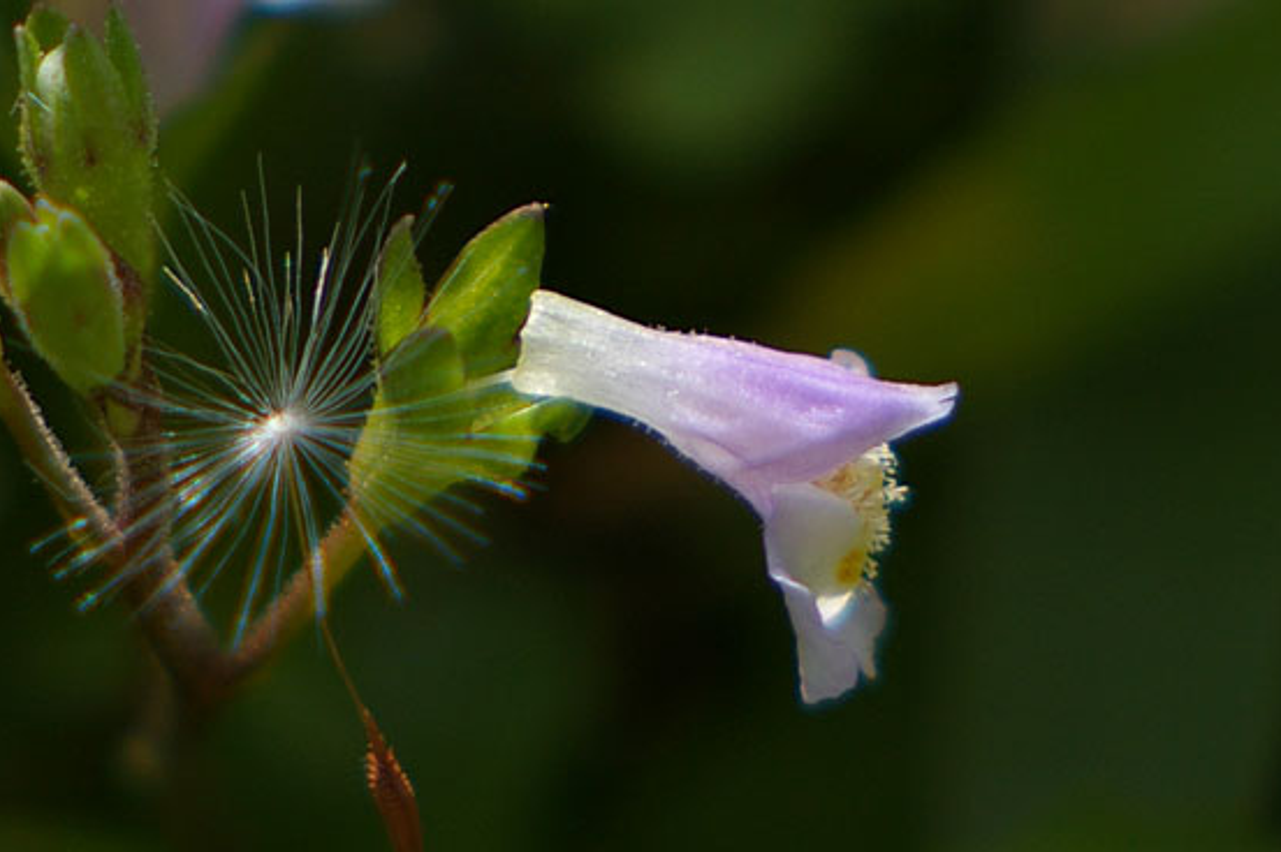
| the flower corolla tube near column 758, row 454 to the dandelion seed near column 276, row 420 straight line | 10 millimeters |
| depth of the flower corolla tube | 53 millimeters |
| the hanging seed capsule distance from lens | 53 millimeters |
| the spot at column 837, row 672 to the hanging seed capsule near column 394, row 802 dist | 10 millimeters |
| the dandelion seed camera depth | 54 millimeters |
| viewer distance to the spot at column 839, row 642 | 53 millimeters |
